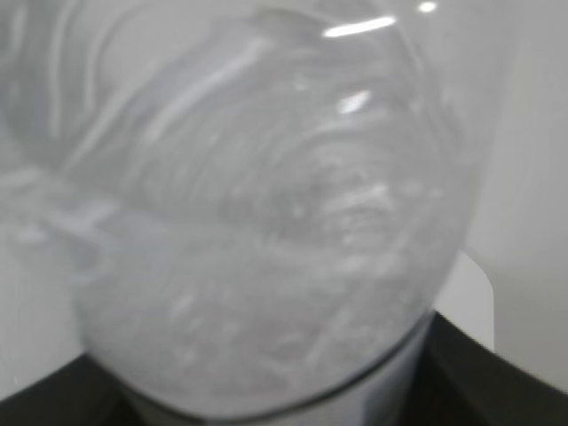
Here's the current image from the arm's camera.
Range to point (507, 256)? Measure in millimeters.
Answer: 501 millimeters
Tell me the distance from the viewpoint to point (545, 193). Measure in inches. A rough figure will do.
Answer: 17 inches
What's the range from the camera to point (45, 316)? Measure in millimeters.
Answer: 231 millimeters
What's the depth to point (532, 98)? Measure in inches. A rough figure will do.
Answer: 15 inches
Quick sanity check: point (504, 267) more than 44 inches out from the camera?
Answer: No
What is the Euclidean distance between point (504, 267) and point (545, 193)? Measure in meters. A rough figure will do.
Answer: 0.11 meters
